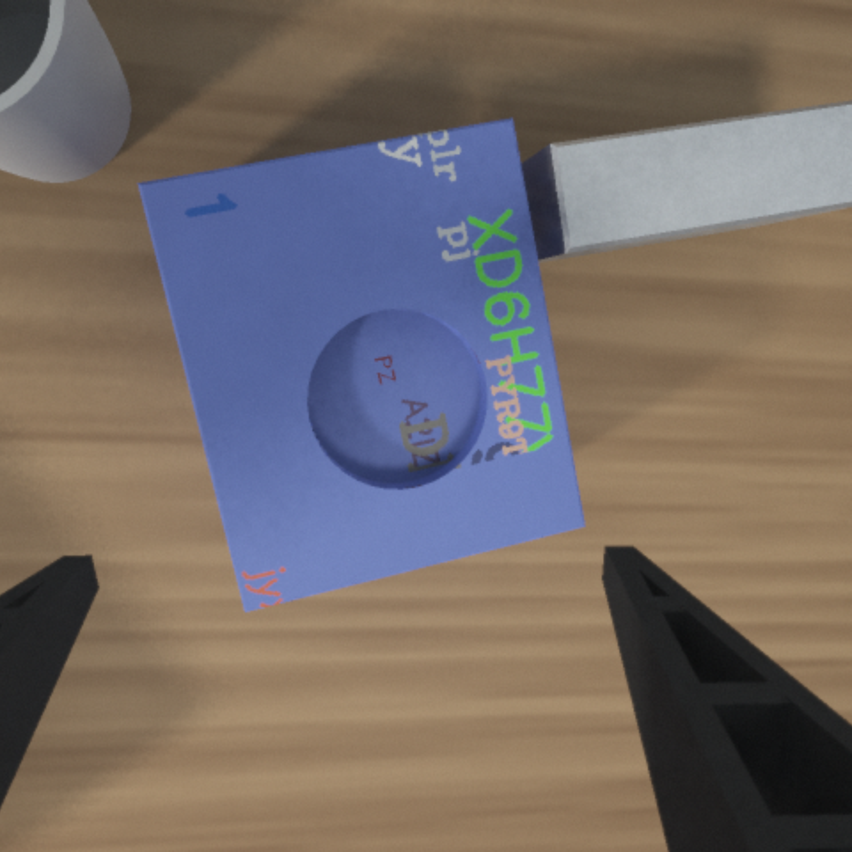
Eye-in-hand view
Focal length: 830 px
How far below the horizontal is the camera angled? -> approx. 78 deg
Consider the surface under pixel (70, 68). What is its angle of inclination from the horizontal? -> approx. 90 deg
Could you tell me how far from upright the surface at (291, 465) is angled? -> approx. 90 deg
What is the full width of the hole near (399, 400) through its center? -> approx. 1in
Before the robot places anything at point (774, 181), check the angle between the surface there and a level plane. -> approx. 0 deg
